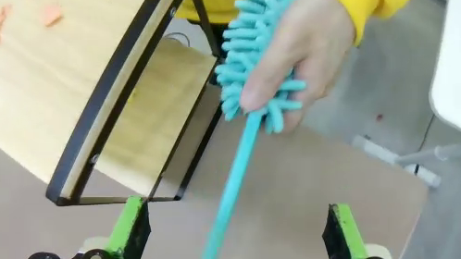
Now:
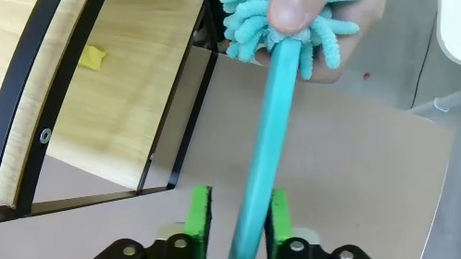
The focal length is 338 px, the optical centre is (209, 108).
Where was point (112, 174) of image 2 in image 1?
[131, 183]
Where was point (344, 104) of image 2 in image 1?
[330, 149]
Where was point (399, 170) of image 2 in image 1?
[370, 211]
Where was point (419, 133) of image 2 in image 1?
[394, 181]
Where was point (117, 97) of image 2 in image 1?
[142, 125]
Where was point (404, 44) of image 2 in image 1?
[419, 90]
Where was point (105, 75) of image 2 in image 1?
[135, 107]
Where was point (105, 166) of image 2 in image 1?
[126, 177]
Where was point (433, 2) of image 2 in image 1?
hidden
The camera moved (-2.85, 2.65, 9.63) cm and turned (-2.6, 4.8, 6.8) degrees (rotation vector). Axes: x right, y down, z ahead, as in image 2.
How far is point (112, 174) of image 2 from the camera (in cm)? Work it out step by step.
Same point in image 1: (131, 183)
Lens distortion: small
Without the rotation = (131, 183) rotated by (2.6, -4.8, -6.8) degrees = (110, 179)
Disparity in y = 179 - 174 = 5 px, too small to triangulate
Estimated depth: about 31.4 cm
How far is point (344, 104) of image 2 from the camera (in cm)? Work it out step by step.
Same point in image 1: (330, 149)
Lens distortion: too large to triangulate
Estimated depth: about 43.6 cm
